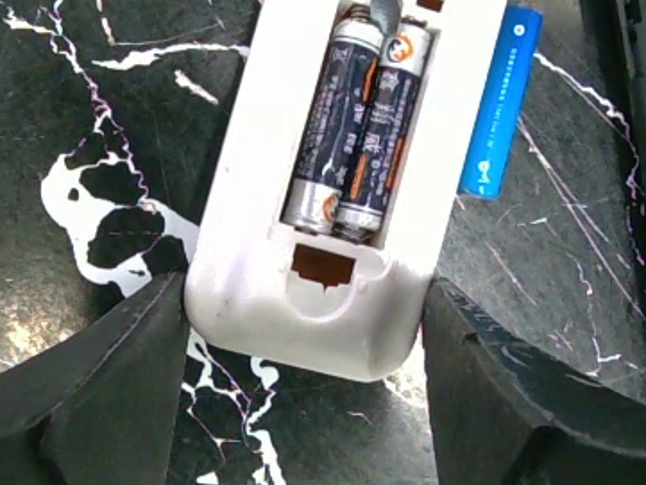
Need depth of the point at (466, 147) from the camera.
~5.6in

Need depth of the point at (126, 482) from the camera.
~4.0in

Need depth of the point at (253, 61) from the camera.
~5.4in

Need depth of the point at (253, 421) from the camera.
~6.3in

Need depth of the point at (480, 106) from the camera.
~6.0in

